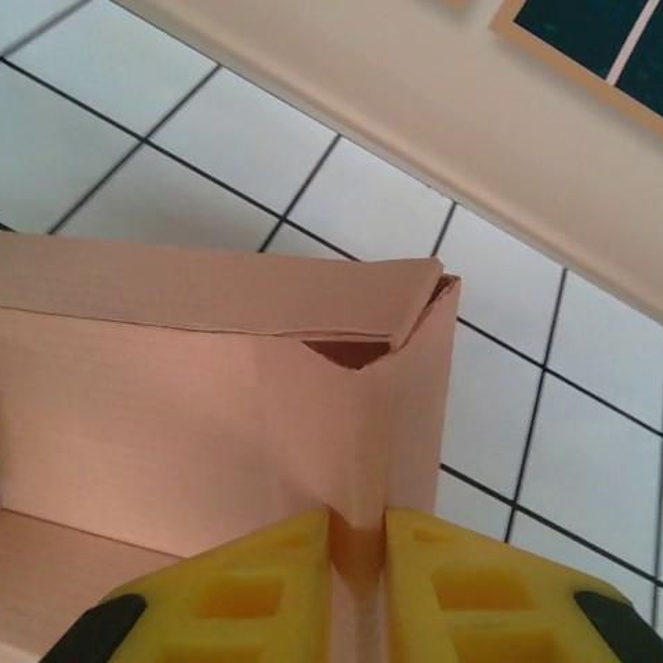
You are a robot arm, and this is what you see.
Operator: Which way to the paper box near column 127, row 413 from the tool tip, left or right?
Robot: Left.
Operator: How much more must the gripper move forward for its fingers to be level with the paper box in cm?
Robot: 5.4 centimeters.
